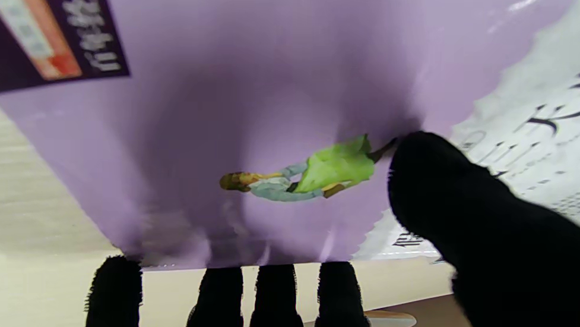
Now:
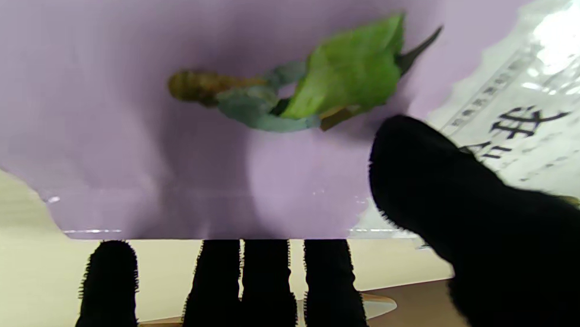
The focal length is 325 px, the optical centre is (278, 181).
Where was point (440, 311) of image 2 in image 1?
[460, 325]
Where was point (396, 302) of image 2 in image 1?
[415, 317]
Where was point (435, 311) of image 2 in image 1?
[455, 325]
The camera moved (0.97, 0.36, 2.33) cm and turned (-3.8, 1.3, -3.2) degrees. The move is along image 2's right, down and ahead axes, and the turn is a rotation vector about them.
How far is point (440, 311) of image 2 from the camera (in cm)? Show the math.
Same point in image 1: (460, 325)
Lens distortion: small
Without the rotation = (460, 325) rotated by (3.8, -1.3, 3.2) degrees = (438, 308)
Disparity in y = 308 - 311 = -3 px, too small to triangulate
Depth by eye: about 52.2 cm
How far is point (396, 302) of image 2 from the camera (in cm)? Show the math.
Same point in image 1: (415, 317)
Lens distortion: small
Without the rotation = (415, 317) rotated by (3.8, -1.3, 3.2) degrees = (396, 298)
Disparity in y = 298 - 302 = -4 px, too small to triangulate
Depth by eye: about 53.4 cm
